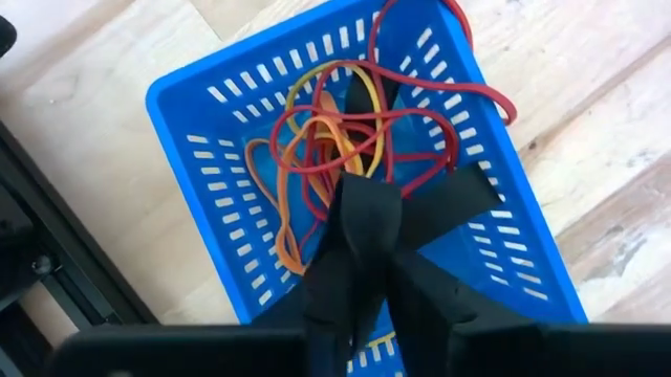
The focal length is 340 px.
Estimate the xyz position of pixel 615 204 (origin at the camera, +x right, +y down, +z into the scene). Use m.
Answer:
(0.143, 0.007, 0.173)

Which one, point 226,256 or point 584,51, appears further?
point 584,51

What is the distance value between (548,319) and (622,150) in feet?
0.340

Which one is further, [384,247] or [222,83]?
[222,83]

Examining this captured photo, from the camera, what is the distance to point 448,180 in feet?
0.433

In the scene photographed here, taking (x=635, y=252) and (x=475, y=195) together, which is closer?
(x=475, y=195)

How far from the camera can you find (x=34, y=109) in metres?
0.176

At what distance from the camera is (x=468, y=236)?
0.561 feet

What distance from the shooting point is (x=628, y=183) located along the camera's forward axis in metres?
0.172

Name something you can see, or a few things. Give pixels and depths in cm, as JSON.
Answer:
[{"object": "blue basket", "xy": [200, 100], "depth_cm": 13.3}]

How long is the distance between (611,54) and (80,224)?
287mm

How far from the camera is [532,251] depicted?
125mm

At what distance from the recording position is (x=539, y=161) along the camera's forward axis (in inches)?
6.79

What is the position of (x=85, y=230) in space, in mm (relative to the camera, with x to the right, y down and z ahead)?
(-133, 21, 176)

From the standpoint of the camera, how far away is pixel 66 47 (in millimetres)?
175

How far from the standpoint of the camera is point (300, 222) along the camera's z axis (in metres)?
0.175

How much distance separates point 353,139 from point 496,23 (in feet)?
0.328

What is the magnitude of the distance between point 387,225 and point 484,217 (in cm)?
7.4
